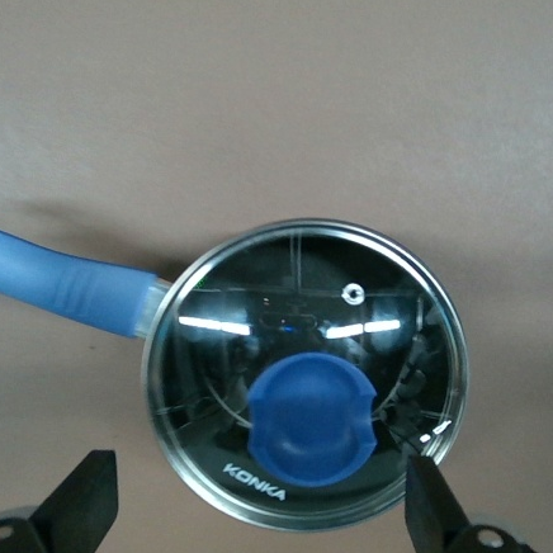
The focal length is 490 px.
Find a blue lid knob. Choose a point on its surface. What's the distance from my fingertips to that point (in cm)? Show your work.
Where the fingertips would meet: pixel (262, 483), depth ≈ 16.4 cm
Blue lid knob: pixel (312, 438), depth ≈ 22.0 cm
Ahead = object depth - fingertip depth = 22.0 - 16.4 = 5.6 cm
Right of the fingertips ≈ 1.9 cm
Down from the fingertips ≈ 0.1 cm
Total distance = sqrt(ahead^2 + right^2 + down^2) = sqrt(5.6^2 + 1.9^2 + 0.1^2) = 5.9 cm
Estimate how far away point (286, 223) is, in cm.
25.8
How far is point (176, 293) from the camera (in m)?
0.252
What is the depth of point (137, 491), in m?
0.360
